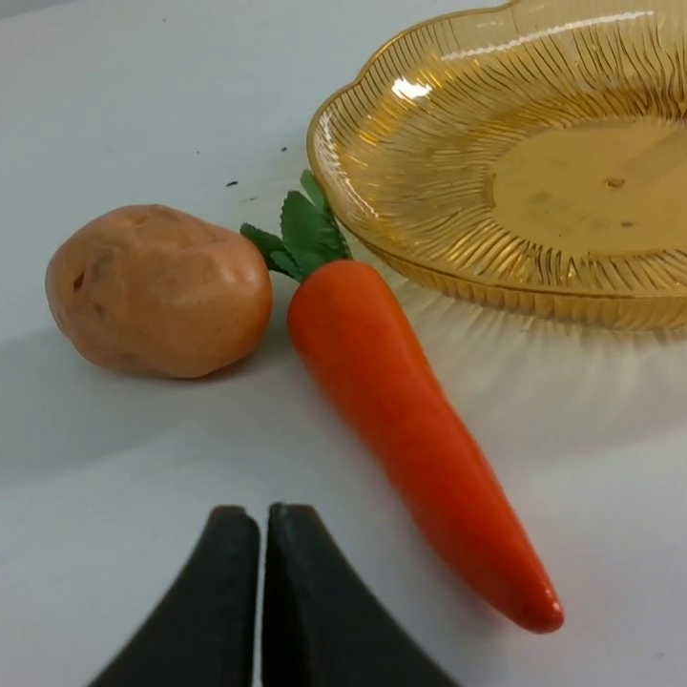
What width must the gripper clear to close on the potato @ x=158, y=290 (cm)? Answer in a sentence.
Side to side, the width of the potato @ x=158, y=290 is about 8.5 cm.

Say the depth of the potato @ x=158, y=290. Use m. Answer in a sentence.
The camera is separated from the potato @ x=158, y=290 by 0.298 m.

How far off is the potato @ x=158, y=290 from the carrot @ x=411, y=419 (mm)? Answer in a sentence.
The Euclidean distance from the carrot @ x=411, y=419 to the potato @ x=158, y=290 measures 98 mm.

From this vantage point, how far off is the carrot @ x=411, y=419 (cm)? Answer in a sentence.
The camera is separated from the carrot @ x=411, y=419 by 26.2 cm.

